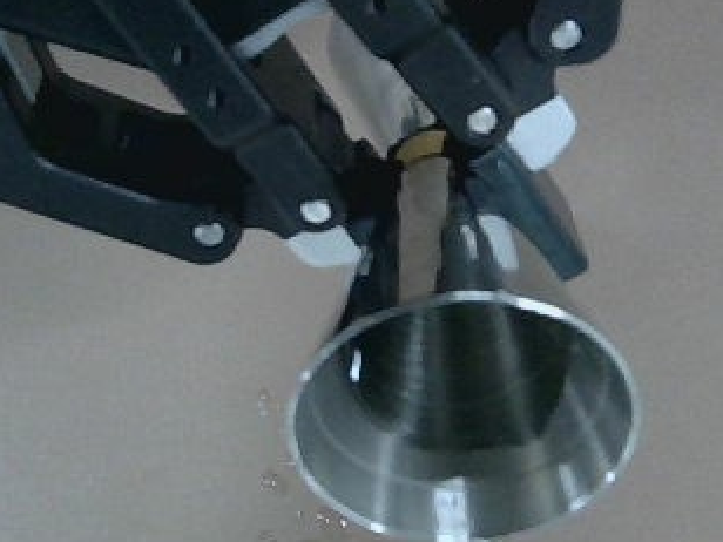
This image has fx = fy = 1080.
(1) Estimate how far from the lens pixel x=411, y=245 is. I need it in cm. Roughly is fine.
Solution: around 16 centimeters
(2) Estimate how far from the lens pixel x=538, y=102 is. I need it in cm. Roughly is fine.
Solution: around 17 centimeters
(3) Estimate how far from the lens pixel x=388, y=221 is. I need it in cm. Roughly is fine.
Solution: around 17 centimeters
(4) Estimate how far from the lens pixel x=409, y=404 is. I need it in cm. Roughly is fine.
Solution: around 16 centimeters
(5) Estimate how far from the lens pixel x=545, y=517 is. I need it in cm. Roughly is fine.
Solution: around 16 centimeters
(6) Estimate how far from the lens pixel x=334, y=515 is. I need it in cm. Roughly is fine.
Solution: around 35 centimeters
